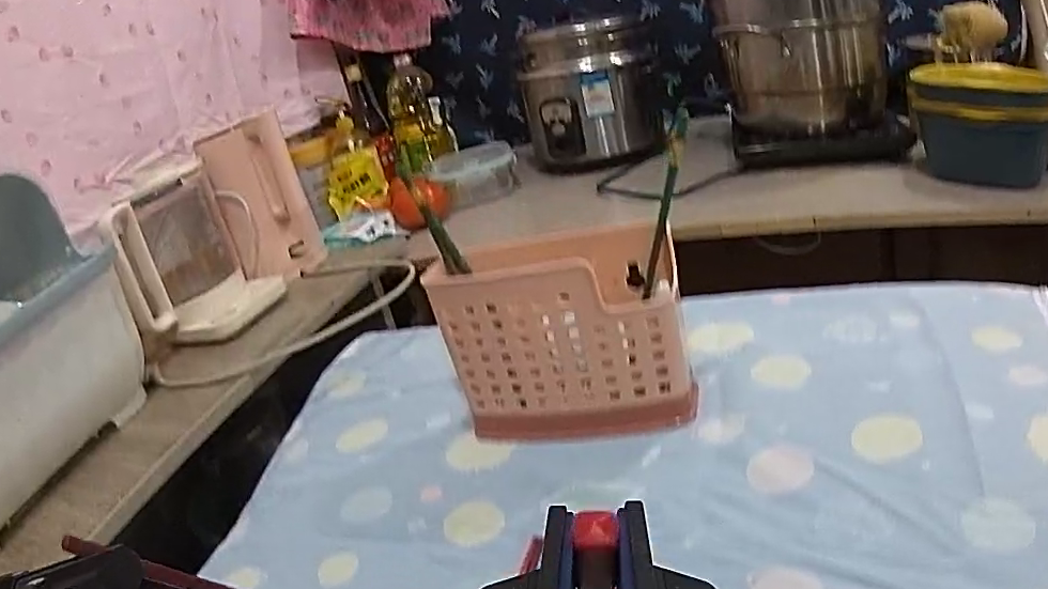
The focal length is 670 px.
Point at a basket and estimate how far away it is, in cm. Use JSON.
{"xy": [554, 347], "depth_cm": 48.6}
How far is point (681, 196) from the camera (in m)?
0.906
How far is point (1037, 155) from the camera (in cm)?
69.3
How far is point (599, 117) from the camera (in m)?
1.048
